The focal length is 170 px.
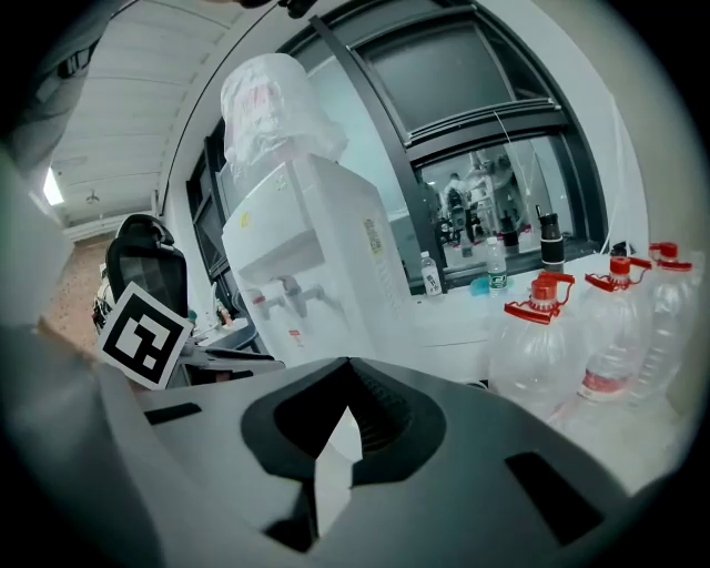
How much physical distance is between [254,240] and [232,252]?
0.105 metres

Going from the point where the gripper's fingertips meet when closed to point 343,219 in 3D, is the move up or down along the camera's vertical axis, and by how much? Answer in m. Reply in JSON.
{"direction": "up", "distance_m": 0.132}

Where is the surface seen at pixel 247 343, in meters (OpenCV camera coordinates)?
(-0.627, 0.377, 0.855)

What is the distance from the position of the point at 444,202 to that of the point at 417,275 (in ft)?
1.365

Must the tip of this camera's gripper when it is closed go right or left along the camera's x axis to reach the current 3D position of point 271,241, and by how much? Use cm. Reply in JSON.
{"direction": "left", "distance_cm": 11.7}

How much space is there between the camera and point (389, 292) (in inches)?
12.19

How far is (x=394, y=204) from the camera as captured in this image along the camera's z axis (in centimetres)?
79.2

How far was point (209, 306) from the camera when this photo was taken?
73.44 inches

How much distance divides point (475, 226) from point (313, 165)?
0.893 meters

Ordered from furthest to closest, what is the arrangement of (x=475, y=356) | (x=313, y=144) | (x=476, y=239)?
(x=476, y=239)
(x=475, y=356)
(x=313, y=144)

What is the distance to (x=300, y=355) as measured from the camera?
1.142ft

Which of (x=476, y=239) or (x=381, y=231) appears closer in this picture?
(x=381, y=231)

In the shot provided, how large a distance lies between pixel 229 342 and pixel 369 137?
1489 millimetres

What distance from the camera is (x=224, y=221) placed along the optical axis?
4.745 feet

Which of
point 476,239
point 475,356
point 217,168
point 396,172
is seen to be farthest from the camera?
point 217,168

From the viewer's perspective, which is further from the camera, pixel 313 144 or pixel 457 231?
pixel 457 231

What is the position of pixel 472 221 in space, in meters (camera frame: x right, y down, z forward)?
(0.608, -0.301, 0.736)

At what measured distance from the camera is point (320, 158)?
0.632 feet

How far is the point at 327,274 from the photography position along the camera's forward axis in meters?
0.248

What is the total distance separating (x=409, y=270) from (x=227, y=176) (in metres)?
1.914

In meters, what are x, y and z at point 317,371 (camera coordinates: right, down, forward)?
(-0.021, 0.052, 0.086)

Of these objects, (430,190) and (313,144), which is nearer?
(313,144)

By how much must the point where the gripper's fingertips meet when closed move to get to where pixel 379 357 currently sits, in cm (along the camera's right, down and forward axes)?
(4.3, 5.9, 11.8)

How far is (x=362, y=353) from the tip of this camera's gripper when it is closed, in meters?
0.133

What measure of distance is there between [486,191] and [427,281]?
23.01 inches

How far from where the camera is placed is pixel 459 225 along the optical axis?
2.481 feet

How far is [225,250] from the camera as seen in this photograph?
320 mm
